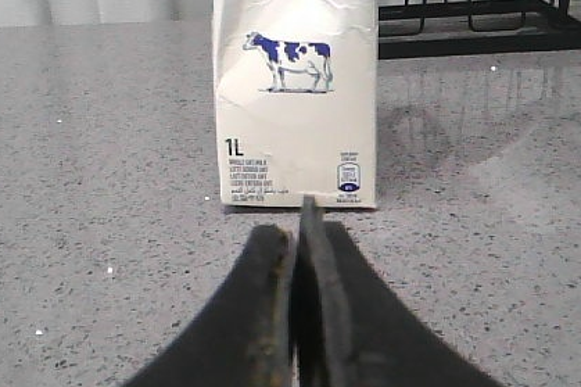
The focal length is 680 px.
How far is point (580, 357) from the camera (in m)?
0.228
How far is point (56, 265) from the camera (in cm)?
29.5
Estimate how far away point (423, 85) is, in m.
0.483
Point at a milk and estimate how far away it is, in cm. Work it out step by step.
Position in the image: (296, 20)
Opposite edges: (214, 9), (376, 9)
Span in pixels = 376 - 214 = 162 px
True span ≈ 6.9 cm
Depth = focal length · true span / span in pixels = 680 · 6.9 / 162 = 29.0 cm
